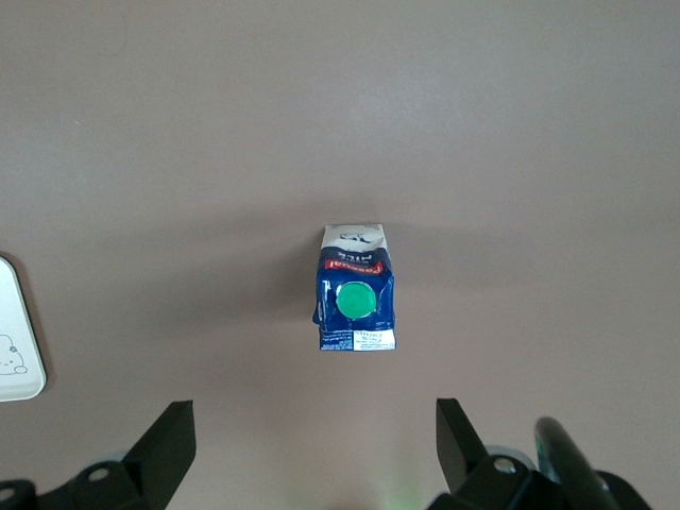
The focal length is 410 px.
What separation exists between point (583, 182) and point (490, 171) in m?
0.124

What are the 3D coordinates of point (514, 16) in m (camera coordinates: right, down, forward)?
(0.204, -0.285, 0.482)

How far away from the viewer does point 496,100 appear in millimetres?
505

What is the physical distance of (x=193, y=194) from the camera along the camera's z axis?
535mm

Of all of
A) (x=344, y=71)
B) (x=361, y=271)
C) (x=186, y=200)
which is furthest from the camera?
(x=186, y=200)

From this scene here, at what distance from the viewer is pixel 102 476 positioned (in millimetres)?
102

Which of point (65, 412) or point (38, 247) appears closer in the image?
point (38, 247)

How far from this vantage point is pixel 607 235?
54.7 centimetres

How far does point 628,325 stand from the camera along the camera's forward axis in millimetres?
579

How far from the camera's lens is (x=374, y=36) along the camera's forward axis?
48.8 centimetres

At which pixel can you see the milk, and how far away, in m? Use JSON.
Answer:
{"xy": [356, 303], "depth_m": 0.354}

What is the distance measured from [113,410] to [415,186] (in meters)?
0.553

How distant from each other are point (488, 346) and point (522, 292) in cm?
9.1

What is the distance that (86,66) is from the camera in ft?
1.633

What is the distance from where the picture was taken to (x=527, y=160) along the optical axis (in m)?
0.523

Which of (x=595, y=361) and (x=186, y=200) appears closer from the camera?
(x=186, y=200)

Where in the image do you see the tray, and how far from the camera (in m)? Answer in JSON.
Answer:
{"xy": [16, 340], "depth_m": 0.582}

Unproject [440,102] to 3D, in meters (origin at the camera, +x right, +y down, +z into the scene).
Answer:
(0.121, -0.191, 0.506)

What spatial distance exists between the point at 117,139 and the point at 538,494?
1.883 ft
